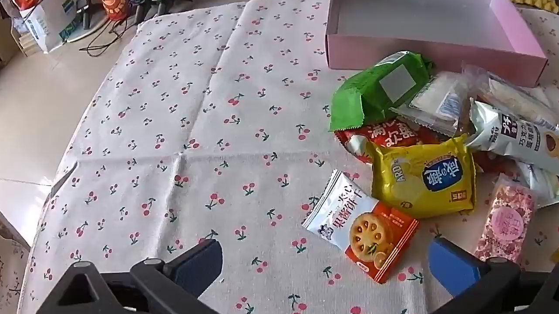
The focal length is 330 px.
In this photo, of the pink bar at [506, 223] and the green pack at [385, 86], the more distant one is the green pack.
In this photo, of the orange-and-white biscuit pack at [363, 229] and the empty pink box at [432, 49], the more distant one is the empty pink box.
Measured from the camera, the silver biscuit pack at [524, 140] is 219 mm away.
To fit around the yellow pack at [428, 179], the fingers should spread 53 mm.
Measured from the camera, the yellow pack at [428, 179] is 228 mm away.
